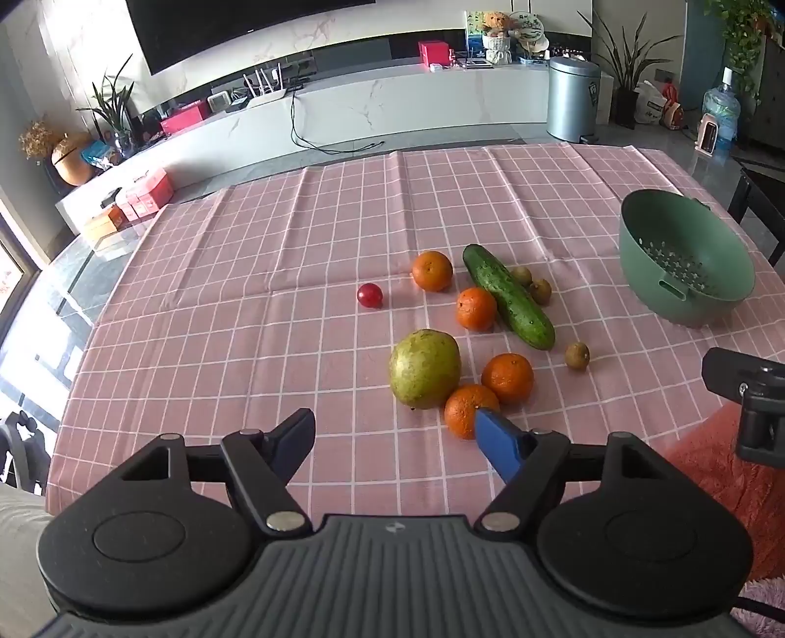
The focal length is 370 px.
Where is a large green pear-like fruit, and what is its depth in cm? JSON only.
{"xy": [426, 362], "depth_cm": 29.3}
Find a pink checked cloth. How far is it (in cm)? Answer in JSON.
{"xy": [233, 322], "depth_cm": 43.0}
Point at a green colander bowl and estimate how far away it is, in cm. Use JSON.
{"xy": [685, 264], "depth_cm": 38.6}
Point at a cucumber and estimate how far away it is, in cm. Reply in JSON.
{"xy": [519, 311], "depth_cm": 34.1}
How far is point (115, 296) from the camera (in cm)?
51.7
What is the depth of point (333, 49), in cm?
148.1
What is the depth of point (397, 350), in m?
0.31
